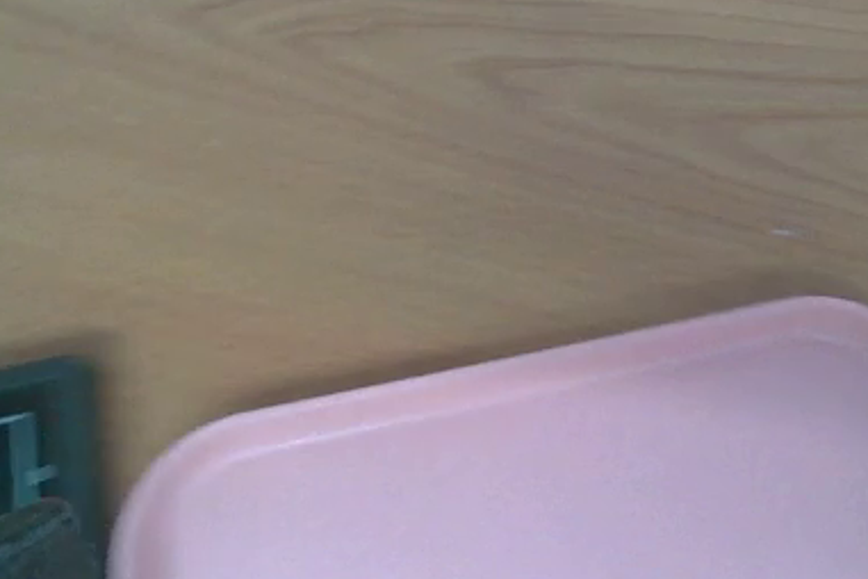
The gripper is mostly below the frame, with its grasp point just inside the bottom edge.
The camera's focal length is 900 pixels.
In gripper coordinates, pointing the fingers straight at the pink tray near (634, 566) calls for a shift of 2.8 centimeters to the right and 10.3 centimeters down.
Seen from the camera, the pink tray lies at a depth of 23.4 centimeters.
